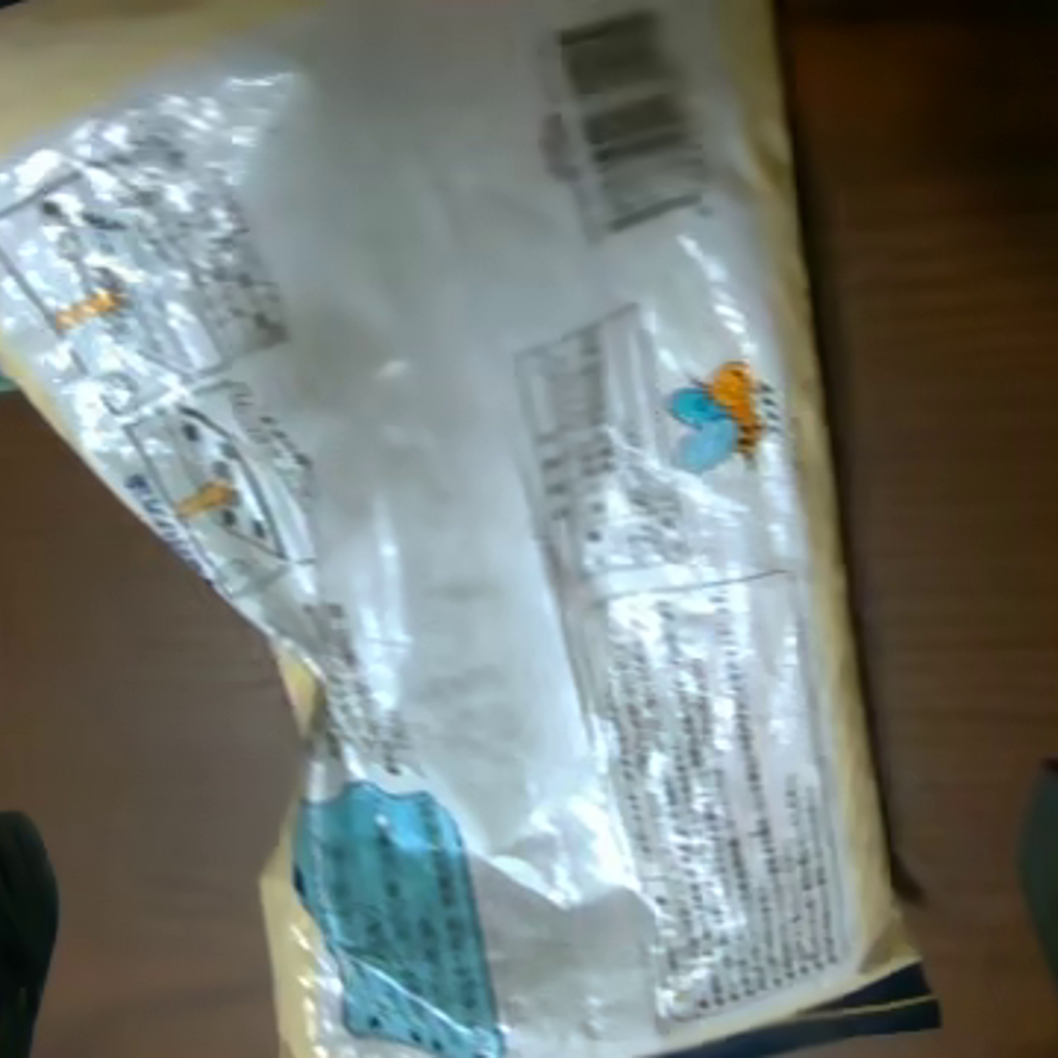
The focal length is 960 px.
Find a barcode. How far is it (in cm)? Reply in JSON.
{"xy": [621, 77], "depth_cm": 11.7}
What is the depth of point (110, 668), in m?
0.204
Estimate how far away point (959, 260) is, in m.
0.156
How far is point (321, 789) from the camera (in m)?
0.159
